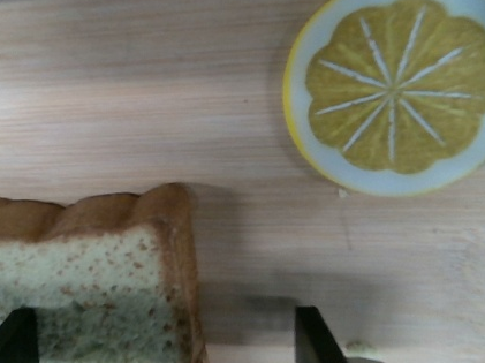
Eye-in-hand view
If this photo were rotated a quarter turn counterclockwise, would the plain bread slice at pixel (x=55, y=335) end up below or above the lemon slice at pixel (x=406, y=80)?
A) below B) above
A)

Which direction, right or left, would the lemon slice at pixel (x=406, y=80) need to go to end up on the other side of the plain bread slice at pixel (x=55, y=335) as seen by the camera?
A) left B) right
A)

